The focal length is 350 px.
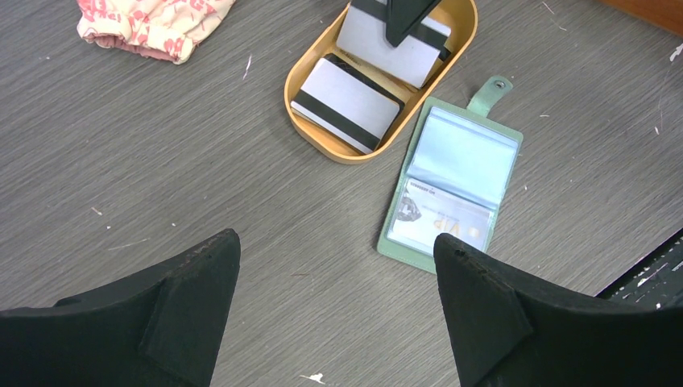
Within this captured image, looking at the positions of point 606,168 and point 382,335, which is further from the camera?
point 606,168

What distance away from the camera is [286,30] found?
12.98 inches

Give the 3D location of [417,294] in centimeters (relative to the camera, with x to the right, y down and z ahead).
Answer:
(7.2, 9.3, 32.7)

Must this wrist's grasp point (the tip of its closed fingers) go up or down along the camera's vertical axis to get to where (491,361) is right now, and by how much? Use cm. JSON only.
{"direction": "down", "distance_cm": 2.6}

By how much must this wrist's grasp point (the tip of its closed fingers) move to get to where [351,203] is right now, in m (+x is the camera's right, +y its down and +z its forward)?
(0.012, -0.010, 0.176)

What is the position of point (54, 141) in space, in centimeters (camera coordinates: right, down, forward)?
(-25.5, -4.8, 30.6)

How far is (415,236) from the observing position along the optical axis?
314 millimetres

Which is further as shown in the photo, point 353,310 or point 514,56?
point 514,56

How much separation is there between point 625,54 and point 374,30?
10.89 inches

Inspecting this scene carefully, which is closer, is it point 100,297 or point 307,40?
point 100,297

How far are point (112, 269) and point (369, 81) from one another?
0.283 meters

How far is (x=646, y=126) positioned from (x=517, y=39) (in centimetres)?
16.4

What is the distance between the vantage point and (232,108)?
0.321 m

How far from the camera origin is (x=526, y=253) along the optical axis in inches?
13.32

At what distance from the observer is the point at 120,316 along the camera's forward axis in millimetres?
68

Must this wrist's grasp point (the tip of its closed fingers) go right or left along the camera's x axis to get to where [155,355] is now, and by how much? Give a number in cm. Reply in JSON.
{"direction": "left", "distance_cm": 4.1}

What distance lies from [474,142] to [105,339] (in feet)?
1.066

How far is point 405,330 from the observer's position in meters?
0.324

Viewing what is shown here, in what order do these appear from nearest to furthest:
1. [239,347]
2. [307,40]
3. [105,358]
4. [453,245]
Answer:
1. [105,358]
2. [453,245]
3. [239,347]
4. [307,40]

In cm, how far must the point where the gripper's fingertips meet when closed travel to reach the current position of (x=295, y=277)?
18.2

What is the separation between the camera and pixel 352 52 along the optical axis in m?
0.311

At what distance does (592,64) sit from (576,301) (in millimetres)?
389

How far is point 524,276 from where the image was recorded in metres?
0.093

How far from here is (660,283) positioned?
1.142 ft

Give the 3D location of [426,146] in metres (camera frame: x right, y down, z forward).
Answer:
(0.080, -0.046, 0.325)

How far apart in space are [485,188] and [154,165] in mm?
306

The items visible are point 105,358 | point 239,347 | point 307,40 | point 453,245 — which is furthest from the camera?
point 307,40
